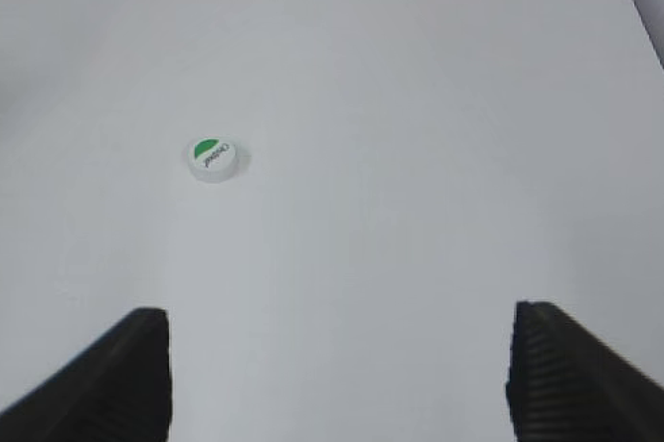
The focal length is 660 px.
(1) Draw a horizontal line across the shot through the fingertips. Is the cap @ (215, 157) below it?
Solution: No.
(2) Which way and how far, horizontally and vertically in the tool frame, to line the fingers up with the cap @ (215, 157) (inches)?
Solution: Move 3.1 inches to the left and 2.7 inches down.
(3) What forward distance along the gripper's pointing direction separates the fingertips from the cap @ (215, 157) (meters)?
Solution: 0.307 meters in the pointing direction.
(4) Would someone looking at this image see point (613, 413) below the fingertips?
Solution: Yes.
